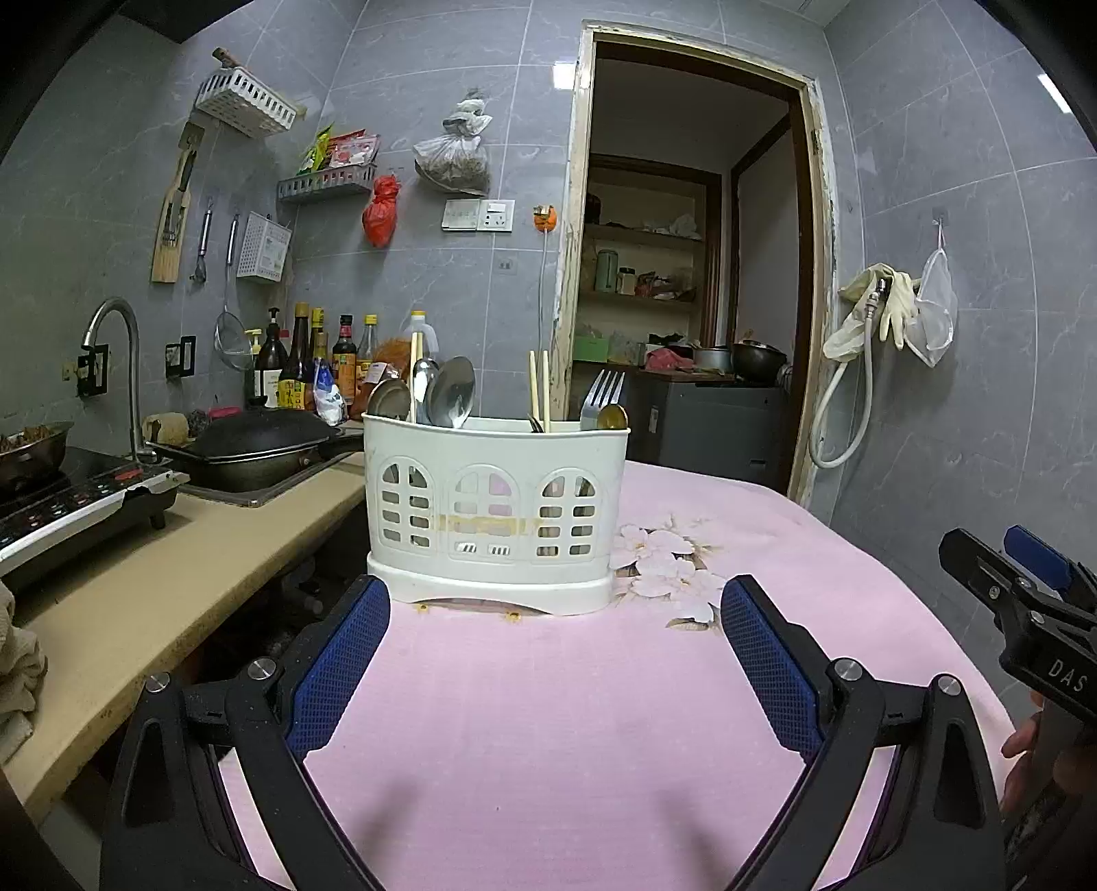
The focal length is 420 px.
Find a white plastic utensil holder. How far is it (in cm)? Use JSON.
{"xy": [493, 510], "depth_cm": 26.3}
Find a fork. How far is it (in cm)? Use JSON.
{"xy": [600, 397], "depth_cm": 31.6}
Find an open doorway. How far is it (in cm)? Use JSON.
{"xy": [685, 273], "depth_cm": 214.6}
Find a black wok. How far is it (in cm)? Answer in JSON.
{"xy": [253, 445], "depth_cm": 48.7}
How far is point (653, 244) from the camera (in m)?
2.107
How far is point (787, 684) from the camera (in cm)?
6.8
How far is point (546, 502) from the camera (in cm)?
26.5
